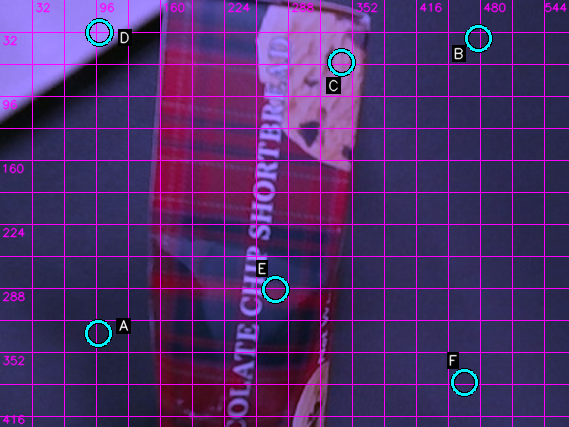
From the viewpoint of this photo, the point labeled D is 20 centimetres away.
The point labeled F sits 21 centimetres from the camera.
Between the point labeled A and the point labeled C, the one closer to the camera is the point labeled C.
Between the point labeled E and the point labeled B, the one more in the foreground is the point labeled E.
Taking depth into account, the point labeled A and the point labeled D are 9 centimetres apart.
